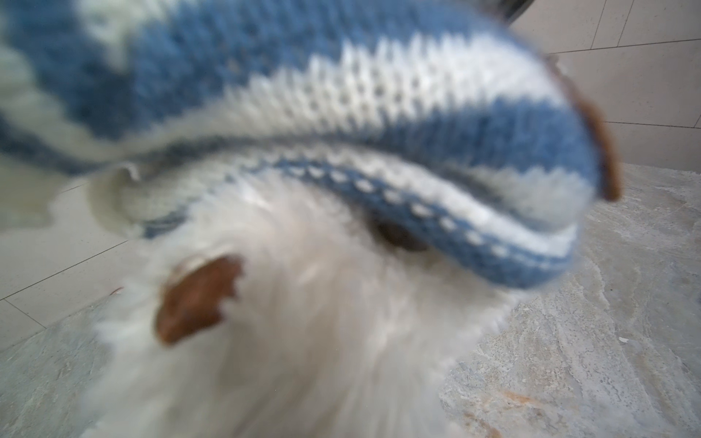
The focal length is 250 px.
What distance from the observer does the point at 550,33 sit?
1.703 feet

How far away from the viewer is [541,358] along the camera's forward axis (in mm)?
254

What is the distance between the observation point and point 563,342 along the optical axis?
0.853 feet

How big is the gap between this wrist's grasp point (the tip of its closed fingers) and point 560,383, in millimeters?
270

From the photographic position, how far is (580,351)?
251 millimetres

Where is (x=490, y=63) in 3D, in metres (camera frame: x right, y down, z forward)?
(0.026, -0.027, 0.042)

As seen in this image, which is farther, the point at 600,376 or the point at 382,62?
the point at 600,376

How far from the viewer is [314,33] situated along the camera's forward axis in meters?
0.040

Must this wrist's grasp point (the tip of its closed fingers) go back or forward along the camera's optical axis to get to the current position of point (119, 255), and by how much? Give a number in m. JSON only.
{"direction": "forward", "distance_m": 0.426}

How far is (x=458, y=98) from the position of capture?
1.64 inches

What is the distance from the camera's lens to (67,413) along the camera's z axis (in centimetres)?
32.5

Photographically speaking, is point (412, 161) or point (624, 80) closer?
point (412, 161)

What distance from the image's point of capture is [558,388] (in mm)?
232

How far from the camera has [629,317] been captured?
0.869 ft

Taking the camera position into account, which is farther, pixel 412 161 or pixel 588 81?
pixel 588 81

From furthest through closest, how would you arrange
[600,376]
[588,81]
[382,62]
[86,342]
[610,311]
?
[588,81] → [86,342] → [610,311] → [600,376] → [382,62]

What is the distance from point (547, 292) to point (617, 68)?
48.2 cm

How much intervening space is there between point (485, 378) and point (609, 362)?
11.7 centimetres

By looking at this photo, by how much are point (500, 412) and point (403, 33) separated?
0.300m

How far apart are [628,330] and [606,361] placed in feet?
0.155

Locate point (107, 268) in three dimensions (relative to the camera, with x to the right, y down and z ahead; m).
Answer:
(-0.488, 0.069, 0.516)

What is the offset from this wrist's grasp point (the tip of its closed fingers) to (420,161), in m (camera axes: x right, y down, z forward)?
(0.017, -0.064, -0.047)

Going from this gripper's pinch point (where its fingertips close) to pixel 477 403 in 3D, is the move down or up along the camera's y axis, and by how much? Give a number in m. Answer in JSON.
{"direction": "down", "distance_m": 0.104}

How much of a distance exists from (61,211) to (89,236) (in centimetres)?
5.8

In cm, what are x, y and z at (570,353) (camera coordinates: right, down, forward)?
(24.0, 11.5, 25.2)

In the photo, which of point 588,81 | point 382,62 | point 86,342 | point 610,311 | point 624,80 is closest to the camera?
point 382,62

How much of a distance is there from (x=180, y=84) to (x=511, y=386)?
1.071 feet
